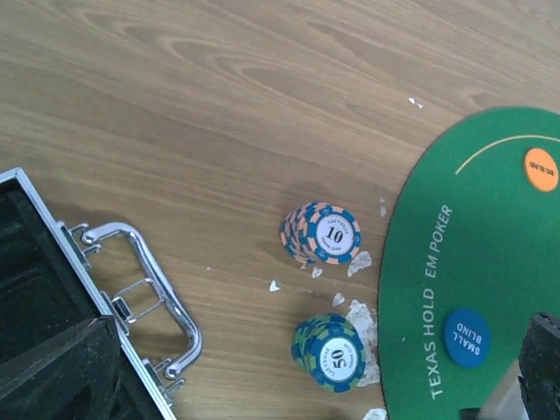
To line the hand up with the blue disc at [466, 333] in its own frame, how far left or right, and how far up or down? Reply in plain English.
To line the gripper up with the blue disc at [466, 333] in its own frame, it should move 12.9 centimetres to the right and 19.7 centimetres down.

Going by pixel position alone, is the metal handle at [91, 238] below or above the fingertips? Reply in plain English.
In the image, the metal handle at [91, 238] is above the fingertips.

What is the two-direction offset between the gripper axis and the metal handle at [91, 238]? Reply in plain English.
To center the metal handle at [91, 238] on the tool axis, the gripper moves 13.6 centimetres to the left and 6.8 centimetres down.

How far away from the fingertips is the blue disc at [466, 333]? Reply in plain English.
Straight-line range from the fingertips to the blue disc at [466, 333]: 31.3 centimetres.

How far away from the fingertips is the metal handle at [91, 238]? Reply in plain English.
Straight-line range from the fingertips to the metal handle at [91, 238]: 21.5 centimetres.

